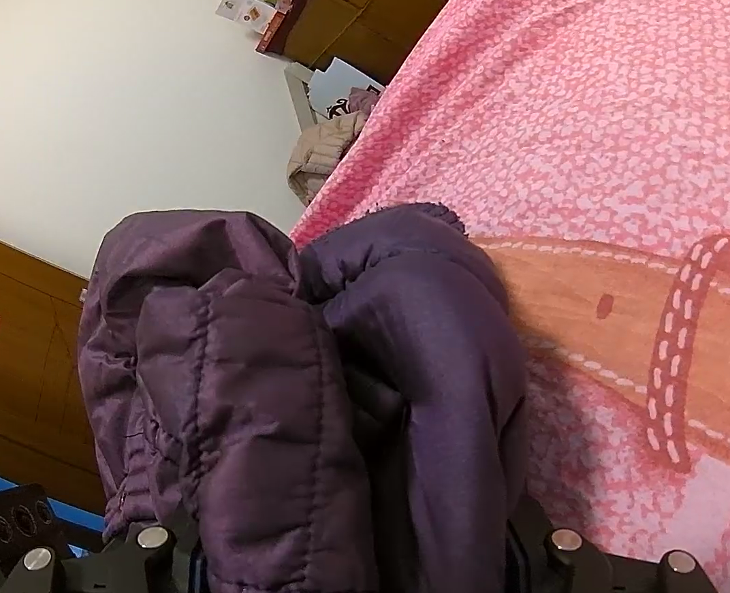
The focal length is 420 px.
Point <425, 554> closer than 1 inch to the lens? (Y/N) N
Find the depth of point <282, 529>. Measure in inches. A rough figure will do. Roughly 3 inches.
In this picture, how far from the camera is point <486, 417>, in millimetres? I'd say 85 millimetres.
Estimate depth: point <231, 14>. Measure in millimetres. 1267 millimetres.
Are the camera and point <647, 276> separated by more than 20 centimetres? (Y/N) N
